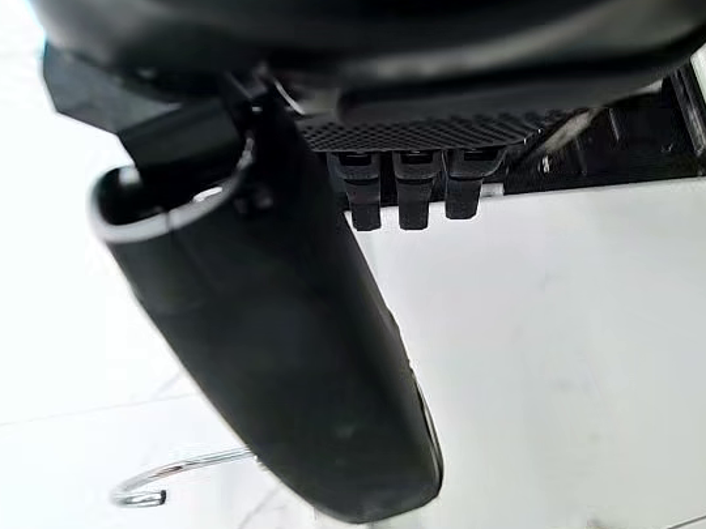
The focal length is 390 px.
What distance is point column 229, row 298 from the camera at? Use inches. Approx. 2.2 in.
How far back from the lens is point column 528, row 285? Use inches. Approx. 18.2 in.
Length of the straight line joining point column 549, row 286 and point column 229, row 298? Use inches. Approx. 19.0 in.
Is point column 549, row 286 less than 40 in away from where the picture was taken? Yes.
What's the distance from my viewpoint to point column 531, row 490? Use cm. Approx. 40.9 cm.
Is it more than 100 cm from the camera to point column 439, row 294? No.
